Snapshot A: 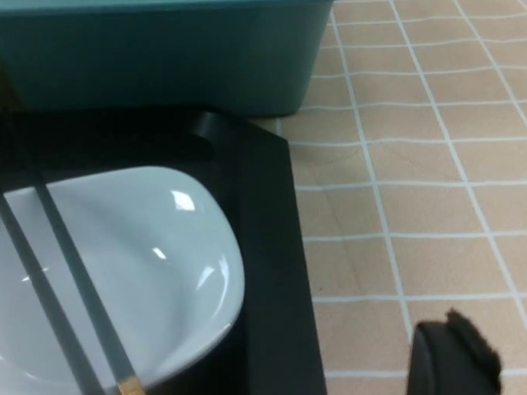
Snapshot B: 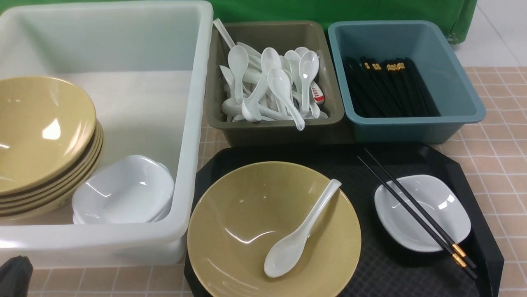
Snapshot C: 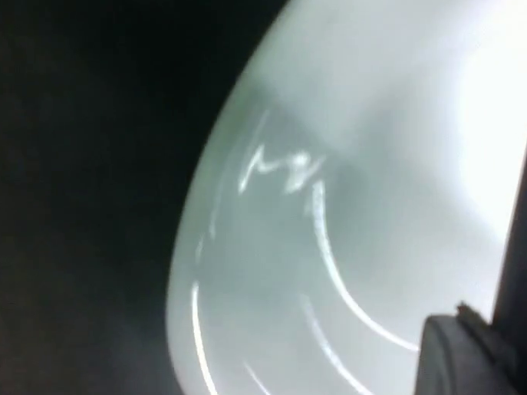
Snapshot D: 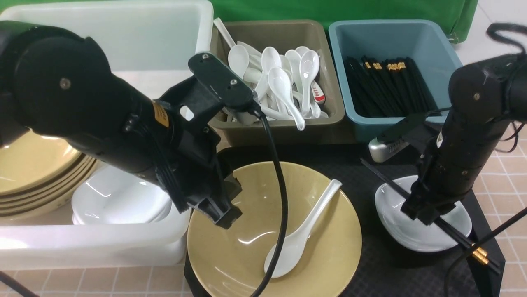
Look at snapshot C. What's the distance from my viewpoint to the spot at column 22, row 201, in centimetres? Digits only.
16
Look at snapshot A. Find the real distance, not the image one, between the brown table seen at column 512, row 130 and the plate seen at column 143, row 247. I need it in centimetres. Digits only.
24
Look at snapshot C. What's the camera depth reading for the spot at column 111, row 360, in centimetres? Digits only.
18
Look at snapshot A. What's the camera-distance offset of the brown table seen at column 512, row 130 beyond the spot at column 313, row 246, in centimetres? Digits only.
8
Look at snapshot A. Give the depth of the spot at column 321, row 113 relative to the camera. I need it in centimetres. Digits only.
44
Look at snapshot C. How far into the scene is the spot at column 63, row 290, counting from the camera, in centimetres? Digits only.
17
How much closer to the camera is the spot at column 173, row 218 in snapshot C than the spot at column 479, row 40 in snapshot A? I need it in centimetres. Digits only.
36
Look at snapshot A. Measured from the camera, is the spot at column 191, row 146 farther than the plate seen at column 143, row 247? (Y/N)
Y.
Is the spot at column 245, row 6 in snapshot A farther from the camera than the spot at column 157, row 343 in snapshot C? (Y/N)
Y.
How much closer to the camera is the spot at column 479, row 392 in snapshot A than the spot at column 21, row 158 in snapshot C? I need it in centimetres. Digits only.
6
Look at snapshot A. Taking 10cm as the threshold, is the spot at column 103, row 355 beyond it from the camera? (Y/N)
Y.
